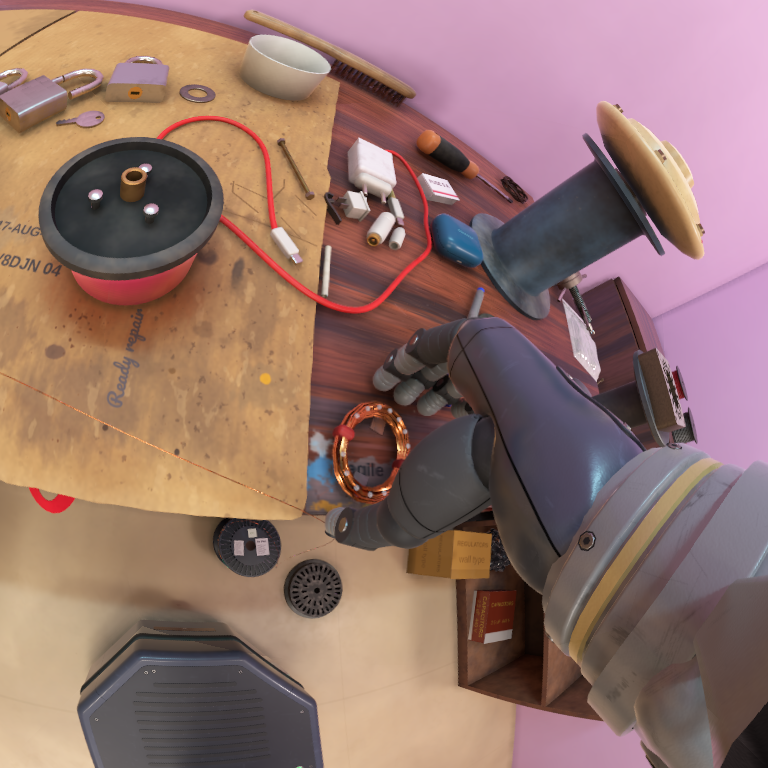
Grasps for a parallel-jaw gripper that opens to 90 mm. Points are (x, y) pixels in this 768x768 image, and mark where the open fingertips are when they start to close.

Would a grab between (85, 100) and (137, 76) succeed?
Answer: No

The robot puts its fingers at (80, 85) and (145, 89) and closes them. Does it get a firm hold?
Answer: No

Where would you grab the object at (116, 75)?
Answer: [[97, 86], [176, 89]]

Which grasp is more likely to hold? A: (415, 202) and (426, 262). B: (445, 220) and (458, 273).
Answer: B

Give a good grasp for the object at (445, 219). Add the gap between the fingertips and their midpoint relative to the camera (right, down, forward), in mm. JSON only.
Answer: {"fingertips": [[424, 232], [479, 267]], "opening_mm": 73, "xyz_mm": [66, -127, 322]}

